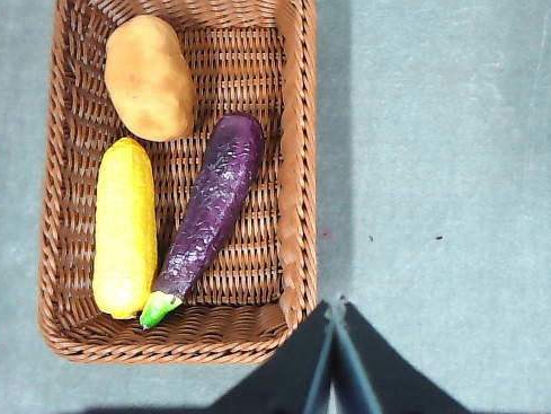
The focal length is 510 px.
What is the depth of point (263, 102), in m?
0.41
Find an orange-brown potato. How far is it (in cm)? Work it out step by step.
Pixel: (149, 77)
Endpoints: (133, 18), (163, 140)
Size in pixels = √((163 - 133)² + (140 - 18)²) = 126 px
Actual size ≈ 8.7 cm
Depth = focal length × actual size / size in pixels = 510 × 8.7 / 126 = 35.2 cm
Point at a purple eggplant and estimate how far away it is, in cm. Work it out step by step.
Pixel: (207, 210)
Endpoints: (172, 312), (249, 116)
Size in pixels = √((249 - 172)² + (312 - 116)²) = 211 px
Actual size ≈ 15.1 cm
Depth = focal length × actual size / size in pixels = 510 × 15.1 / 211 = 36.5 cm
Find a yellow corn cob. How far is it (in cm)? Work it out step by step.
Pixel: (124, 225)
Endpoints: (122, 319), (130, 137)
Size in pixels = √((130 - 122)² + (319 - 137)²) = 182 px
Actual size ≈ 13.2 cm
Depth = focal length × actual size / size in pixels = 510 × 13.2 / 182 = 37.0 cm
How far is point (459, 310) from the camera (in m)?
0.39
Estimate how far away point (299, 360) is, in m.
0.09
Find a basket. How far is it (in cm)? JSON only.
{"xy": [299, 148], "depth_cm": 34.9}
